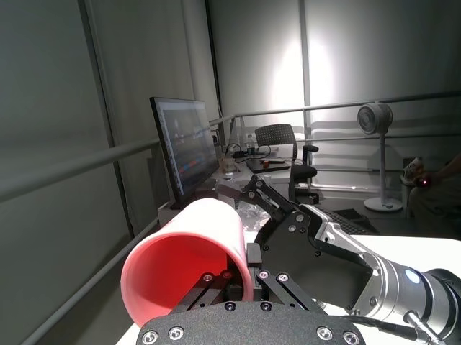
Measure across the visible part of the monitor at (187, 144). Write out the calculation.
Actual size ~ 35.2 cm
Endpoints: (176, 99), (197, 185)
Size in pixels = sqrt((197 - 176)**2 + (185 - 99)**2) = 89 px
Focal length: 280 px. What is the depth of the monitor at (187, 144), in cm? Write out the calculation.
Depth = focal length * actual size / size in pixels = 280 * 35.2 / 89 = 110.7 cm
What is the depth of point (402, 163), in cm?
277.7
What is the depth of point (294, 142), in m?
2.822
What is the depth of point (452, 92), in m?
2.488
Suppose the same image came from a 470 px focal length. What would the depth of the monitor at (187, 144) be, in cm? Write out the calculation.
Depth = focal length * actual size / size in pixels = 470 * 35.2 / 89 = 185.9 cm
